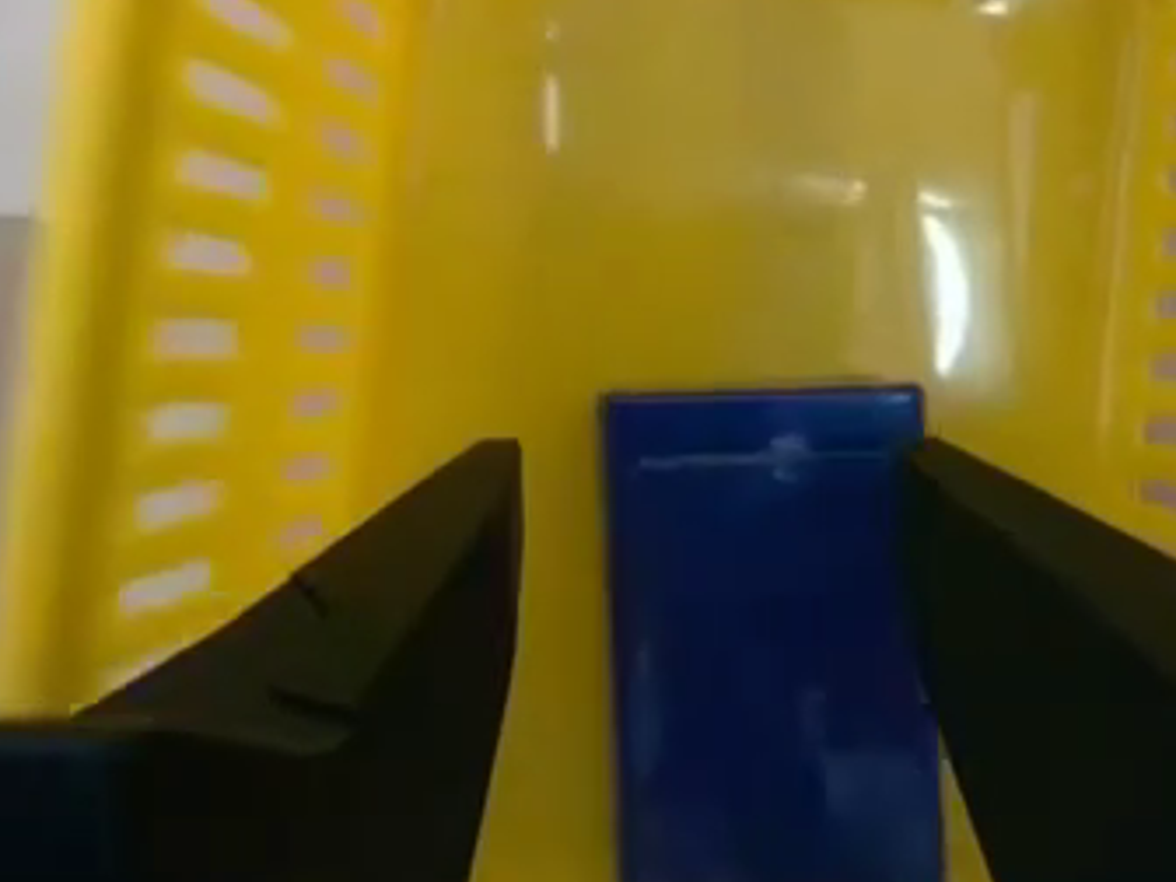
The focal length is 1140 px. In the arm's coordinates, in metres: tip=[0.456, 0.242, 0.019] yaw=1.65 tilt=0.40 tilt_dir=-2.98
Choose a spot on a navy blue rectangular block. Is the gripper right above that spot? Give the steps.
Navy blue rectangular block: pixel (761, 621)
Where the gripper would land: (717, 477)
Error right in the image ≈ 0.004 m
Error up in the image ≈ -0.012 m
Image right, in the arm's axes = (cos(yaw), sin(yaw)) = (cos(1.65), sin(1.65)) = (-0.079, 0.997)
Image up, in the arm's axes = (-sin(yaw), cos(yaw)) = (-0.997, -0.079)
Move = error right × image right + error up × image up = 0.004 × (-0.079, 0.997) + (-0.012) × (-0.997, -0.079) = (0.012, 0.005) m
Target = tip + move = (0.456, 0.242) + (0.012, 0.005) = (0.468, 0.247) m
Distance to move = √(0.012² + 0.005²) = 0.013 m
Lined up (within 0.02 m)? 0.013 < 0.02, so yes
